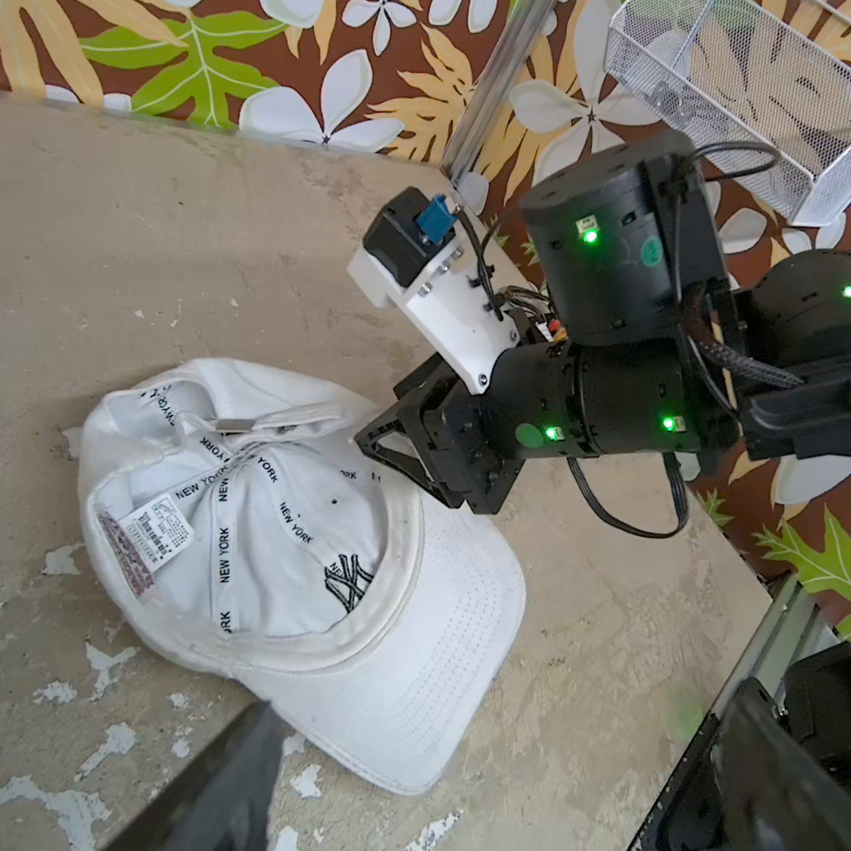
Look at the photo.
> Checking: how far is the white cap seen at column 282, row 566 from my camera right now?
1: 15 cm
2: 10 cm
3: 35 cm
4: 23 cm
3
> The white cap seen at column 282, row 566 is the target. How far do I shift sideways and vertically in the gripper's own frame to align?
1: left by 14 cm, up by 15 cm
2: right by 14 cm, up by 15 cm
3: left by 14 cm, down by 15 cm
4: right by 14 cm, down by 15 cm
3
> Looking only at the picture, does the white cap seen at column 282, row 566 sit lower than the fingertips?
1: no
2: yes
1
